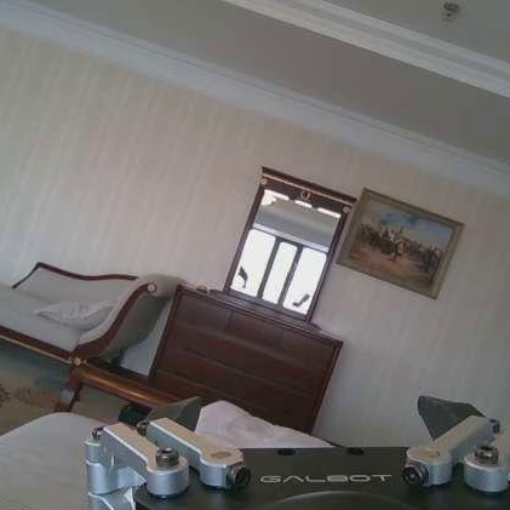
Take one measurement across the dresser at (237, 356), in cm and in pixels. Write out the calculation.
Actual span ≈ 112.8 cm
Edge pixels: (163, 333), (326, 385)
Span in the image = √((326 - 163)² + (385 - 333)²) = 171 px
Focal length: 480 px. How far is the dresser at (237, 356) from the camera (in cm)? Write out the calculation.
Distance from the camera = focal length × actual span / span in the image = 480 × 112.8 / 171 = 316.6 cm
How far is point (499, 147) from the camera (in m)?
3.272
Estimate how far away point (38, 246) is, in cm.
363.6
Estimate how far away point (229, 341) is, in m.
3.151
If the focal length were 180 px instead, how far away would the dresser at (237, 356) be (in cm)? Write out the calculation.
Distance from the camera = focal length × actual span / span in the image = 180 × 112.8 / 171 = 118.7 cm
